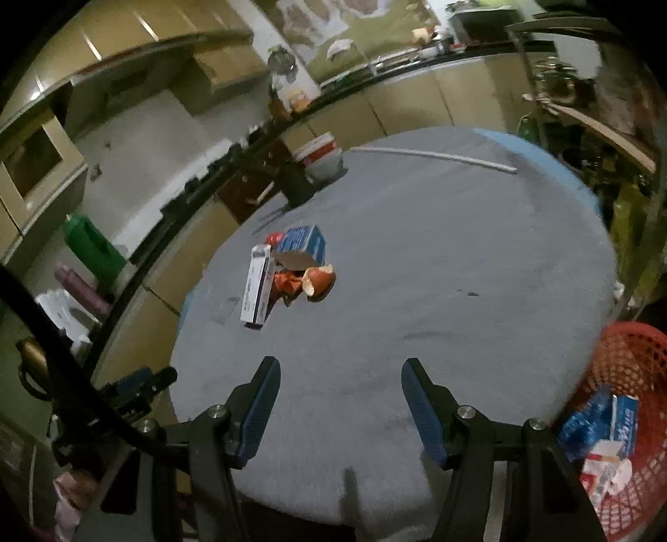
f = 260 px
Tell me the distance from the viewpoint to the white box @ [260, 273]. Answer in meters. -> 0.376 m.
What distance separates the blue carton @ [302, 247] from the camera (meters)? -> 0.366 m.
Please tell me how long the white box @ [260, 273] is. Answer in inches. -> 4.8 in.
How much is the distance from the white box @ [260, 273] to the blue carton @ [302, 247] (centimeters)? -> 7.6 cm.
